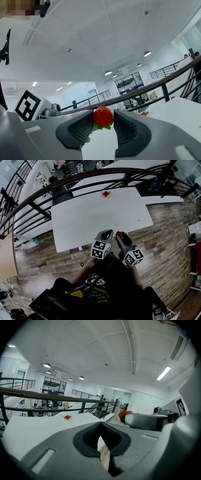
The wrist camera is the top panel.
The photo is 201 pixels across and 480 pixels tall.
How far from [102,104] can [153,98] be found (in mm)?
8418

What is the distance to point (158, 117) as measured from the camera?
0.371 metres

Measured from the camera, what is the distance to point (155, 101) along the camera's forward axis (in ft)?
2.062

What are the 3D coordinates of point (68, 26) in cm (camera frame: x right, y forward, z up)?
(-116.1, 173.7, 190.9)

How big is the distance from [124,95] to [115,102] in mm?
151

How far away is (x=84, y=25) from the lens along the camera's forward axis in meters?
1.924

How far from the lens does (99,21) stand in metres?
1.946

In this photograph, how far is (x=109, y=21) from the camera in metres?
2.046

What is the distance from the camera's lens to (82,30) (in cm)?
207.8

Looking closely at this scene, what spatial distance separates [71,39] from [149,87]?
298.4 centimetres

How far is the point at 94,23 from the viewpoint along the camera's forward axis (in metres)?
1.991

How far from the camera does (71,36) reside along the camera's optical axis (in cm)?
211.5

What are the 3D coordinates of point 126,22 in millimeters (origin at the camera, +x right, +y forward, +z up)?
(1156, 2192, 2704)

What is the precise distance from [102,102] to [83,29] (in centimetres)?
268.5

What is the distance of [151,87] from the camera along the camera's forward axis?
25.24 inches

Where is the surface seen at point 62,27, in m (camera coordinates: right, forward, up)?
(-1.381, 1.658, 1.847)
